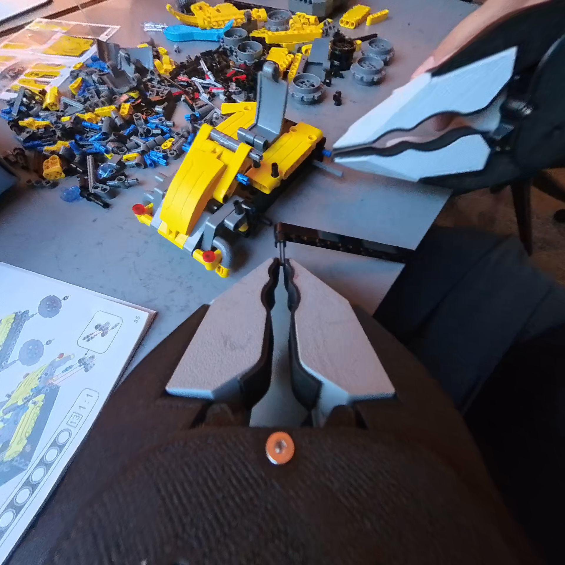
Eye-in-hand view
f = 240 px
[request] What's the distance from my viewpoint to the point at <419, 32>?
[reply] 32.9 cm
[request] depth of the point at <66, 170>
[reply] 20.4 cm
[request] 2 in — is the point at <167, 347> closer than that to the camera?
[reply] no
